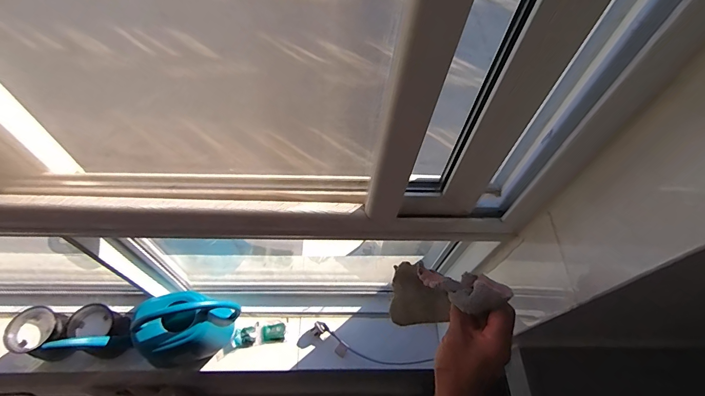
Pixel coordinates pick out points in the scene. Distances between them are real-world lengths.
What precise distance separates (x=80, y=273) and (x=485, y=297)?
1083 millimetres

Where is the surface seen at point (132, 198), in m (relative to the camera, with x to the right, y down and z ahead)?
(-0.292, 0.000, 0.481)

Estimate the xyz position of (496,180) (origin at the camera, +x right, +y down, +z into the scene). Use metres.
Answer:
(0.222, -0.027, 0.560)

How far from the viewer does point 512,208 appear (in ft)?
1.65

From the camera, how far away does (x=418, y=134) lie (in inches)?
13.67

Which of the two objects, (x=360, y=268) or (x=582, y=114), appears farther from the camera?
(x=360, y=268)

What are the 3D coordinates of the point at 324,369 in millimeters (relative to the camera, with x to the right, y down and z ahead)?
(-72, 434, 915)

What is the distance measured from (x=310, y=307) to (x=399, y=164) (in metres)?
0.70

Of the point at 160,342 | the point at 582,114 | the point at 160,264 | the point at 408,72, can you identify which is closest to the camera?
the point at 408,72

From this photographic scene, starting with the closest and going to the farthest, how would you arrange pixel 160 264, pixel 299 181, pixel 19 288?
pixel 299 181
pixel 160 264
pixel 19 288

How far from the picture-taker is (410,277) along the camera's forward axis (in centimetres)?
56.8

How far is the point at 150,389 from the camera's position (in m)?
1.19

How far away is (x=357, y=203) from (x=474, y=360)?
0.23 m

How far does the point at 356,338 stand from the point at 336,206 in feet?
1.96

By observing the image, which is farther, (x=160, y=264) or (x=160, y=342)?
(x=160, y=264)

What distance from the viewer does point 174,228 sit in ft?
1.75

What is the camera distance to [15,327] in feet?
2.74

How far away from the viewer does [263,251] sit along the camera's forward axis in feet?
3.49

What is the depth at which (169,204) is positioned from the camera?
479mm

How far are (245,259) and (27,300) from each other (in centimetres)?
57.4

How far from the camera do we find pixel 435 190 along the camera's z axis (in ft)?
1.65

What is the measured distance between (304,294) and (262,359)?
0.19 meters

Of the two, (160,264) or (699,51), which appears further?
(160,264)
